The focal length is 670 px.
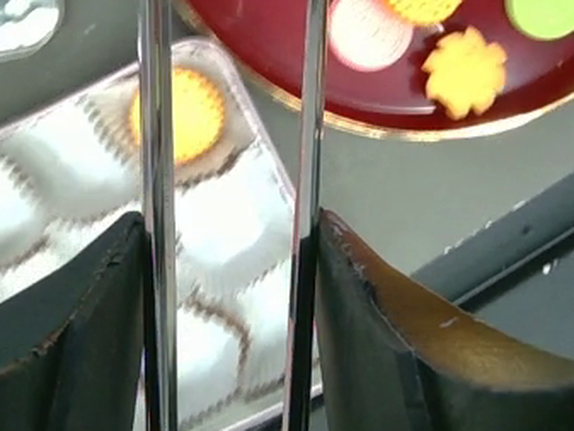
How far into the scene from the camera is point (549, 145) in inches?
15.12

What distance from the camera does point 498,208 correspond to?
39.0 cm

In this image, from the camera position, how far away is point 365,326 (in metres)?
0.100

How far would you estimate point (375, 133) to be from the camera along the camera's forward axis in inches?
13.44

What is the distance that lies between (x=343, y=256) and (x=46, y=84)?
0.268 metres

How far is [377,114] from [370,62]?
28 millimetres

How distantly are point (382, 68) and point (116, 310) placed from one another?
0.884 ft

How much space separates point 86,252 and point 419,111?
0.895 ft

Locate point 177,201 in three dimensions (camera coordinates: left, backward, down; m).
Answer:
(0.055, -0.332, -0.007)

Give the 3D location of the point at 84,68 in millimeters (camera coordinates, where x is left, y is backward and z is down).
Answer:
(107, -339, -77)

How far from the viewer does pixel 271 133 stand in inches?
14.26

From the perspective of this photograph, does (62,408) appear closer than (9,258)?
Yes

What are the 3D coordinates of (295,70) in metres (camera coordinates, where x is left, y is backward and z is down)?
(-0.004, -0.349, -0.077)

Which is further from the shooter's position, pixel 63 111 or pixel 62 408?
pixel 63 111

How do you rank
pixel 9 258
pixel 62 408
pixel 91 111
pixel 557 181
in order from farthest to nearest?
pixel 557 181, pixel 9 258, pixel 91 111, pixel 62 408

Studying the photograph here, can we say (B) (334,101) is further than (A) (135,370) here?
Yes

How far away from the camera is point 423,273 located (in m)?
0.399

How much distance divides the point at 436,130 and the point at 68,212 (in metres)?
0.191

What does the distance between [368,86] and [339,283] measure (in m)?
0.251

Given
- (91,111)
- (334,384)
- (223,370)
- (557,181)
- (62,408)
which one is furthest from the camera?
(557,181)

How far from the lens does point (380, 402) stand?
3.63 inches

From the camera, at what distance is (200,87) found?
331 millimetres

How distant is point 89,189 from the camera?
0.331 meters
